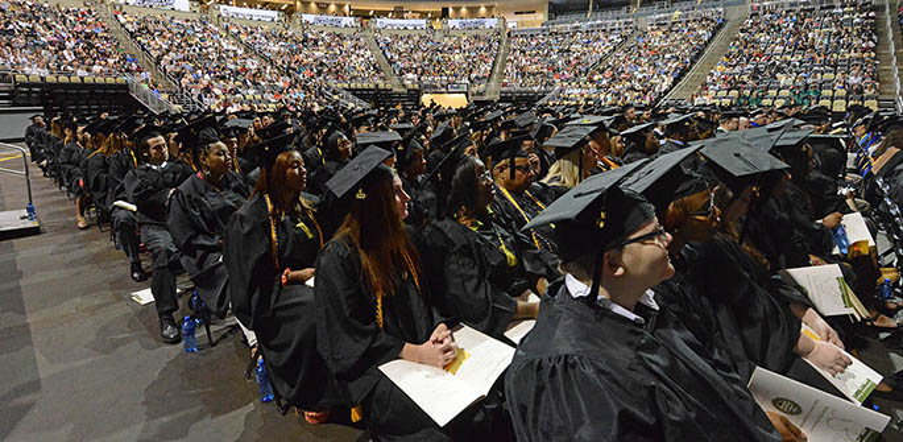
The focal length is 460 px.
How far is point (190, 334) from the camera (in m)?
3.88
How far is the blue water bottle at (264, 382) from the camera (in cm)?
324.2
